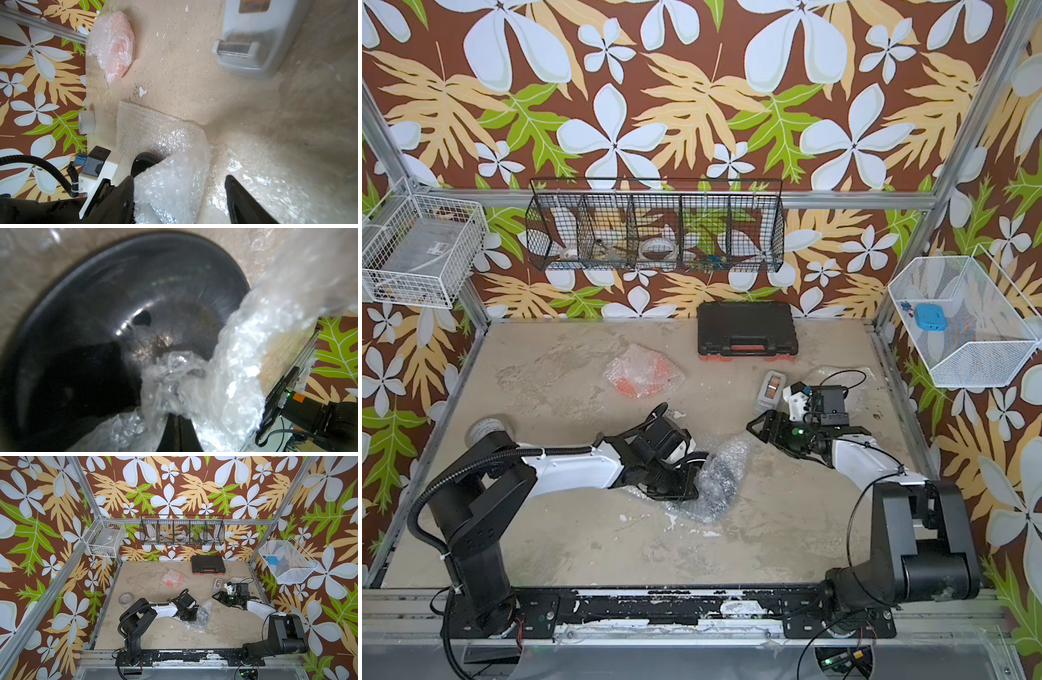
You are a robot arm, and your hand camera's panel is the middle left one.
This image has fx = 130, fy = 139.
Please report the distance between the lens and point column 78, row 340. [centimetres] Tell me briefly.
Point column 78, row 340 is at a depth of 6.3 cm.
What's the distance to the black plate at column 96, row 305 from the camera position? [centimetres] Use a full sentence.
The black plate at column 96, row 305 has a depth from the camera of 6.1 cm.
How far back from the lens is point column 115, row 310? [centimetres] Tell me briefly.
The depth of point column 115, row 310 is 6.9 cm.
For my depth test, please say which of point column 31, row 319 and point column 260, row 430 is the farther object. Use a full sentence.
In this photo, of point column 31, row 319 and point column 260, row 430, the more distant one is point column 260, row 430.
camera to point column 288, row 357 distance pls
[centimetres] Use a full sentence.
The z-distance from the camera to point column 288, row 357 is 27.4 cm.
